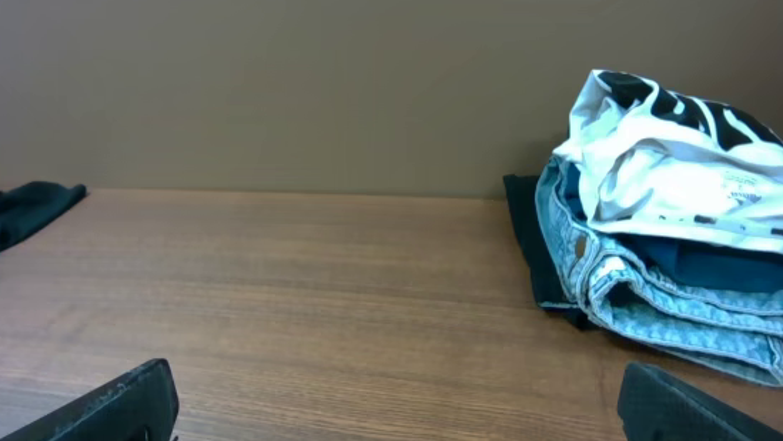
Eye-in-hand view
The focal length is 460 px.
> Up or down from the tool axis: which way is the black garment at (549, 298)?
down
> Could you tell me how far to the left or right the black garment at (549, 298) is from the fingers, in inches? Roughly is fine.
5 inches right
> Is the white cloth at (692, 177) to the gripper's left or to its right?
right
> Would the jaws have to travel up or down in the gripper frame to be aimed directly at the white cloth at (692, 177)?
down
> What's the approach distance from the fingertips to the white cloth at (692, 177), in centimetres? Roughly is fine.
roughly 26 centimetres
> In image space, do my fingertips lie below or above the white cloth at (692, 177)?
below
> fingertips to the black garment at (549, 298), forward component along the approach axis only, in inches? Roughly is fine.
roughly 10 inches
